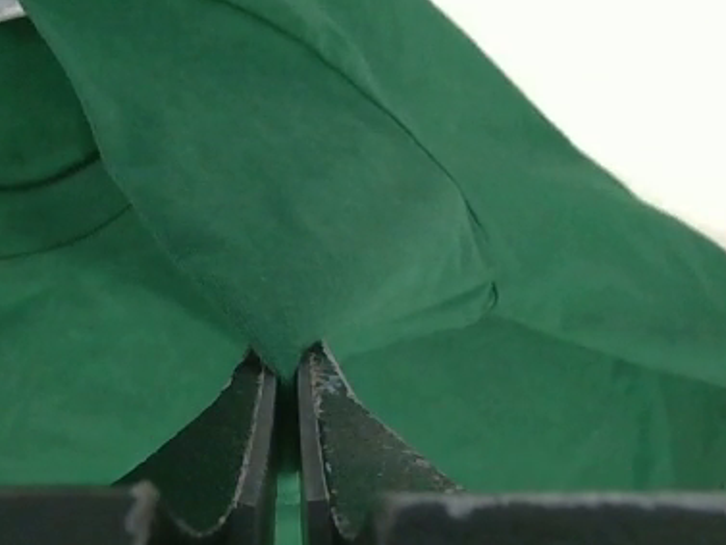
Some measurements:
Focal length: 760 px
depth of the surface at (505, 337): 40 cm
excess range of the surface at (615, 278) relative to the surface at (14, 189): 12 cm
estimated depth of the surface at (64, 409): 27 cm
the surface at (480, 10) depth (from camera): 36 cm
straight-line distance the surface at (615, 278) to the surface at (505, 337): 6 cm
